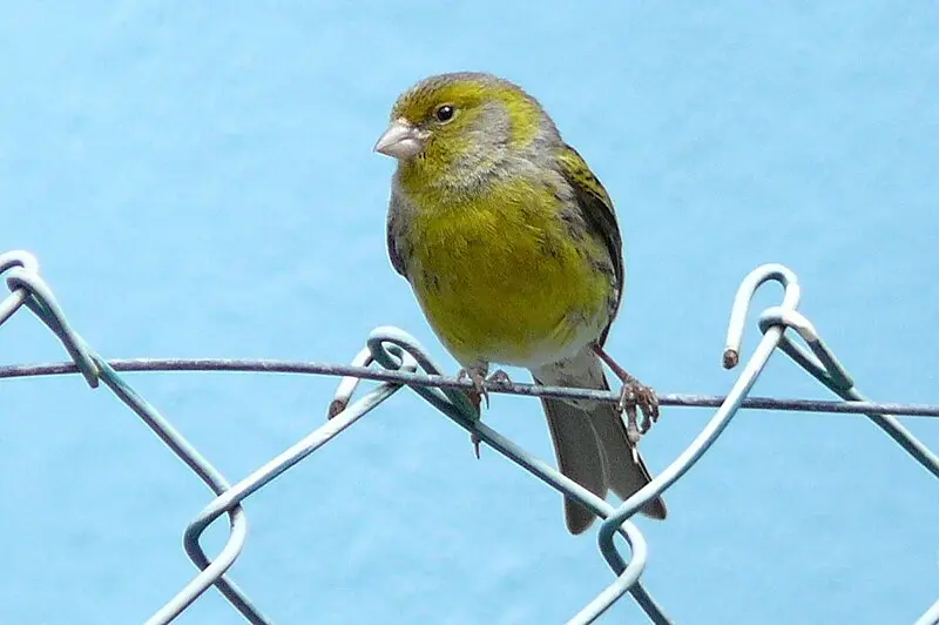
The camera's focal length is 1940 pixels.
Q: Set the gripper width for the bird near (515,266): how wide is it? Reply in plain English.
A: The width across the bird near (515,266) works out to 1.9 in.
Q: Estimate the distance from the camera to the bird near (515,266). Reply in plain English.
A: In this image, the depth of the bird near (515,266) is roughly 16.9 in.
